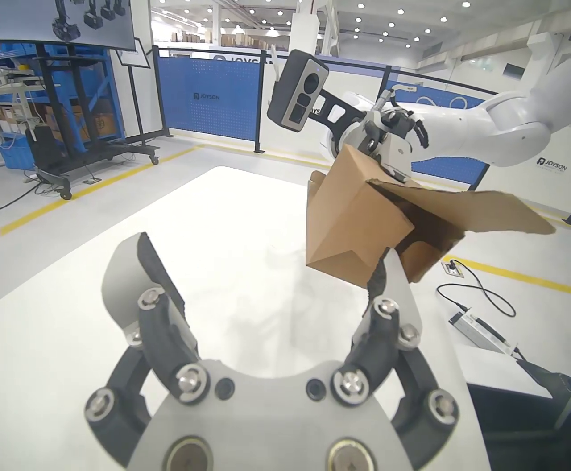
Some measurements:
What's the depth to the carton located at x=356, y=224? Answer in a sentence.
The carton located at x=356, y=224 is at a depth of 13.3 cm.
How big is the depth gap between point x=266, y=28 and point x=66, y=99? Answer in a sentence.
Compared with point x=66, y=99, point x=266, y=28 is farther from the lens by 251.6 cm.
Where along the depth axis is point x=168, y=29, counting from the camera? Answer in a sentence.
In camera coordinates, point x=168, y=29 has a depth of 348.7 cm.
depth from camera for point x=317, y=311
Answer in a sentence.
Along the camera's viewing axis, point x=317, y=311 is 30.7 cm out.
